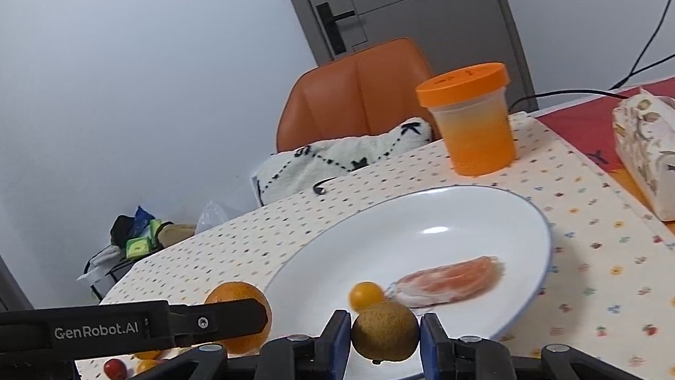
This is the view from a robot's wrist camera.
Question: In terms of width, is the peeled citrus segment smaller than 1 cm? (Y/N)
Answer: N.

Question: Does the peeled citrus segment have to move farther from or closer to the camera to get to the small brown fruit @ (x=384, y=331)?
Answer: closer

